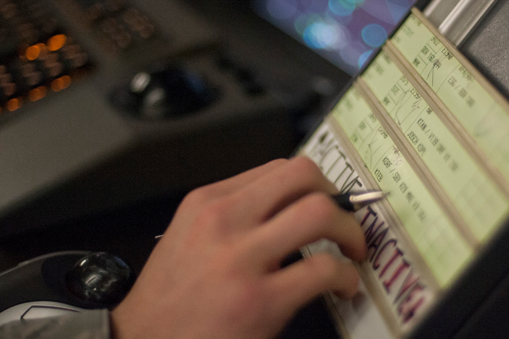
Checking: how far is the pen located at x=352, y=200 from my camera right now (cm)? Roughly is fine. In this image, the depth of the pen located at x=352, y=200 is roughly 31 cm.
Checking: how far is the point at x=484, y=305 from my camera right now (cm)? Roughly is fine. In this image, the depth of the point at x=484, y=305 is roughly 26 cm.
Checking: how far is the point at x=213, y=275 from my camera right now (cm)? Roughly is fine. In this image, the depth of the point at x=213, y=275 is roughly 29 cm.
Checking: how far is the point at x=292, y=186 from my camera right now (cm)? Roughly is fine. In this image, the depth of the point at x=292, y=186 is roughly 32 cm.
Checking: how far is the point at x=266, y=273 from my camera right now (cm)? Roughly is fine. In this image, the depth of the point at x=266, y=273 is roughly 30 cm.
